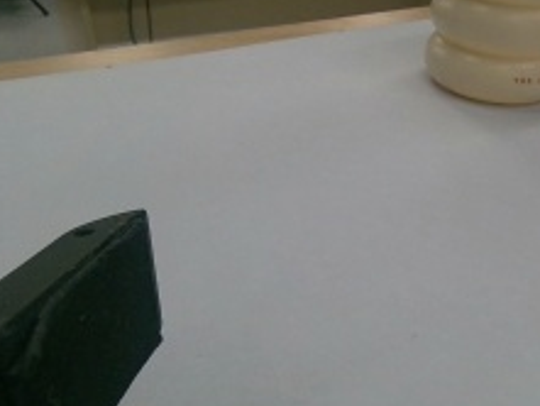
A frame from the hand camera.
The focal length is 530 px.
1. The spot at (89,35) and the spot at (333,328): which one is nearer to the camera?
1: the spot at (333,328)
2: the spot at (89,35)
1: the spot at (333,328)
2. From where this photo was taken, how far away is the spot at (54,221)?
1: 70.8 cm
2: 24.5 cm
3: 120.3 cm
4: 41.6 cm
2: 24.5 cm
3. Does the camera see the spot at (69,346) from a shorter distance than the spot at (531,304)?
1: No
2: Yes
2: Yes
4. Need to know the nearer one: the spot at (62,223) or the spot at (389,8).
1: the spot at (62,223)
2: the spot at (389,8)
1: the spot at (62,223)
5. How far would I have to move to get from the spot at (69,346) to the spot at (62,223) in a straight line?
1: 11.6 cm
2: 28.6 cm
3: 18.2 cm
3: 18.2 cm
6. What's the distance between the spot at (54,221) and the spot at (389,8)?
1: 166.5 cm
2: 85.3 cm
3: 43.7 cm
1: 166.5 cm
